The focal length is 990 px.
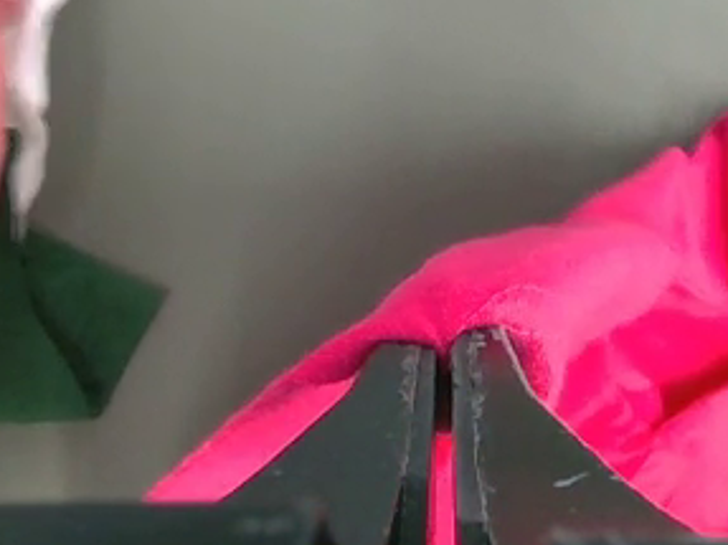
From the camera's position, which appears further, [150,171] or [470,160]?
[470,160]

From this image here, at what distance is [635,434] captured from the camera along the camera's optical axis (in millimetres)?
464

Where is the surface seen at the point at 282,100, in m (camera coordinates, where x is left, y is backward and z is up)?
(0.034, -0.422, 0.074)

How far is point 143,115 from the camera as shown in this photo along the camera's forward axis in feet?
1.320

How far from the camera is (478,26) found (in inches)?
17.85

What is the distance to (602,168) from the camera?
1.573 feet

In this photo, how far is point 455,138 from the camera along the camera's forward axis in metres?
0.451

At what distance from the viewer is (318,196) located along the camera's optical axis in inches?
16.90

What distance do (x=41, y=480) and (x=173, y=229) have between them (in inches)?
4.26

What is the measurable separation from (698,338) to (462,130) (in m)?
0.157

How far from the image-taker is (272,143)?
421 mm

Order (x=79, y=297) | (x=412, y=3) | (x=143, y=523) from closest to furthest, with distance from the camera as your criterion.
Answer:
(x=143, y=523), (x=79, y=297), (x=412, y=3)

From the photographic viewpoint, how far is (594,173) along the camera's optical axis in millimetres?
478

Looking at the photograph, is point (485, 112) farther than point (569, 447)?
Yes

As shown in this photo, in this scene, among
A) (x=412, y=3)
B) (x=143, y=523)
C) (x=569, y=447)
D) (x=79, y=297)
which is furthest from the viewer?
(x=412, y=3)

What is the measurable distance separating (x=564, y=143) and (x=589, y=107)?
0.023m

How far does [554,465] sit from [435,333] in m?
0.045

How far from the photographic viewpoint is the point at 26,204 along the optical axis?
37.0cm

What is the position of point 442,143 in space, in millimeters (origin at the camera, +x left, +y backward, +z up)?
(-36, -449, 59)

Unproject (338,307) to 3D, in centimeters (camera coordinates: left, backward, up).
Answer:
(1.0, -43.5, -1.5)

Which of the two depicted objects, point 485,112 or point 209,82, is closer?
point 209,82

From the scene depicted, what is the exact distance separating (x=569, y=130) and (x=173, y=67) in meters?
0.190

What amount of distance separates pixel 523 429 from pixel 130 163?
0.330 m
